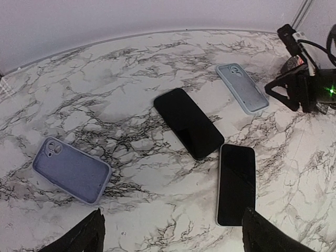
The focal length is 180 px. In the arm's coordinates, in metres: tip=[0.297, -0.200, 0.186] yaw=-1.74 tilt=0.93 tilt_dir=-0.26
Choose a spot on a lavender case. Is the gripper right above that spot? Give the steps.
Lavender case: pixel (72, 170)
Spot straight below the gripper: (159, 218)
Gap right in the image ≈ -0.153 m
Gap up in the image ≈ 0.070 m
Image right, in the arm's axes = (cos(yaw), sin(yaw)) = (cos(-1.74), sin(-1.74)) = (-0.168, -0.986)
Image up, in the arm's axes = (-sin(yaw), cos(yaw)) = (0.986, -0.168)
Move = gap right · image right + gap up · image up = -0.153 · (-0.168, -0.986) + 0.070 · (0.986, -0.168) = (0.095, 0.139) m
Goal = tip + move = (0.297, -0.200) + (0.095, 0.139) = (0.392, -0.061) m
Distance to move = √(0.095² + 0.139²) = 0.168 m
Lined up (within 0.02 m)? 0.168 ≥ 0.02, so no
